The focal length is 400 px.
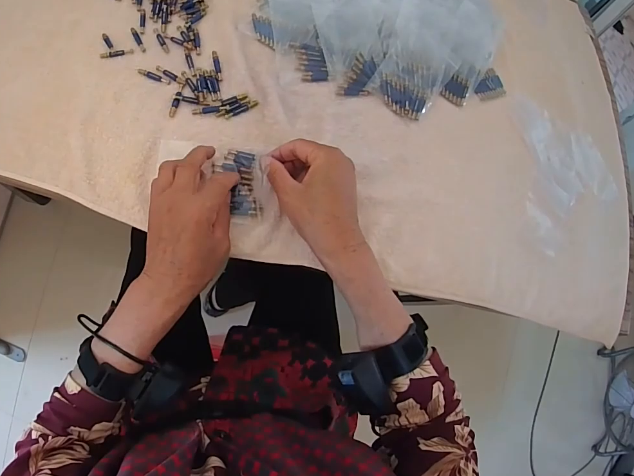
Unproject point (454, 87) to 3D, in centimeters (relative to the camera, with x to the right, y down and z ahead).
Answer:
(18.9, -18.2, 46.8)

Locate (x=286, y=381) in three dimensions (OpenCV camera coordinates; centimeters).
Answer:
(-3.2, 18.9, 50.0)

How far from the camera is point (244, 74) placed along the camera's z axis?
15.86 inches

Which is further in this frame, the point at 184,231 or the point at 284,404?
the point at 284,404

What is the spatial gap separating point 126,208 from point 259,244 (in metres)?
0.135

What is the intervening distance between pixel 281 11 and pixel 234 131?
0.166 metres

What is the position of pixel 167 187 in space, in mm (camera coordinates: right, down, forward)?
(-130, -44, 326)

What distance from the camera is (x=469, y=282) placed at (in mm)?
434

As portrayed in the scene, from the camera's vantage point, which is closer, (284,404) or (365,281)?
(365,281)

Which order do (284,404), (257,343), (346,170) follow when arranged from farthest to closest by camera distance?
1. (257,343)
2. (284,404)
3. (346,170)

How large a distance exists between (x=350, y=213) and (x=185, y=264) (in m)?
0.148

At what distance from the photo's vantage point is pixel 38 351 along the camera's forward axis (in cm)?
92.3

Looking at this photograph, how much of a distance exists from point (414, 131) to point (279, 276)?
326 mm

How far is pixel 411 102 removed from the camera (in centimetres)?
44.6

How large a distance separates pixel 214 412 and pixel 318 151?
298mm

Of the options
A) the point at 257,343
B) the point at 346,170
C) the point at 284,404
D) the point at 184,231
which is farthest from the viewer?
the point at 257,343

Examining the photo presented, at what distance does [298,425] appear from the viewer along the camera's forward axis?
399mm

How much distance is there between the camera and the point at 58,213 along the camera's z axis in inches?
40.21

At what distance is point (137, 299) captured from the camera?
314 millimetres

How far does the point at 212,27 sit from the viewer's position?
0.406 meters

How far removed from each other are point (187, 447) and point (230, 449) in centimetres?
4.7

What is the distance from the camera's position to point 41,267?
3.217ft
